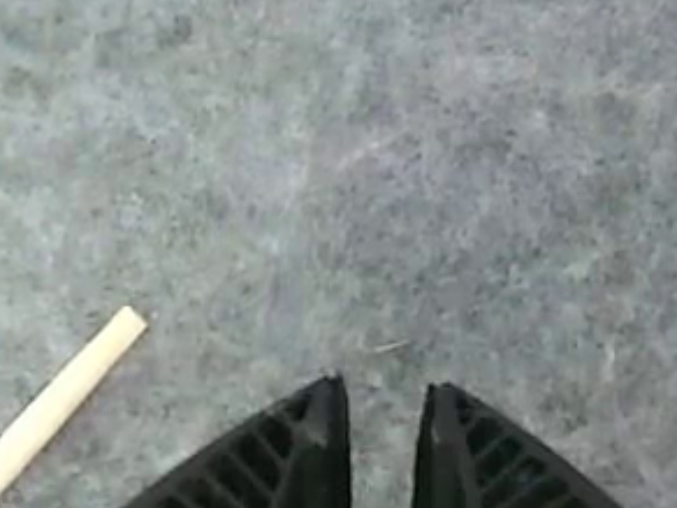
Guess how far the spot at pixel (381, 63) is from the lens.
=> About 15.6 centimetres.
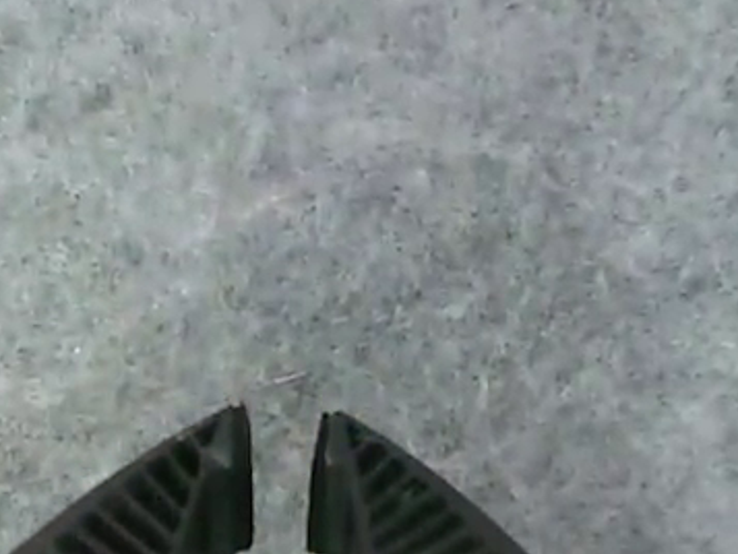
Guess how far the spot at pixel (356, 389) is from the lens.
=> About 15.1 centimetres.
